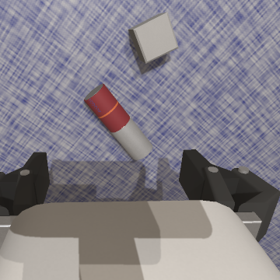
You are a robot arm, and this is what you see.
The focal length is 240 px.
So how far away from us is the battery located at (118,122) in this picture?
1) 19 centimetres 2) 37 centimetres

1

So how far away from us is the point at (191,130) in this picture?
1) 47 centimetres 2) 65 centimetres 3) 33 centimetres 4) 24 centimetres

4

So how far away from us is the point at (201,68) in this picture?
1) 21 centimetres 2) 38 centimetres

1

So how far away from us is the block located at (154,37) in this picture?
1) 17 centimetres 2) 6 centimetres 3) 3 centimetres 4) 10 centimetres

1

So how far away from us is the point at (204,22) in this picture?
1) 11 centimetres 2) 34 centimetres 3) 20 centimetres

3

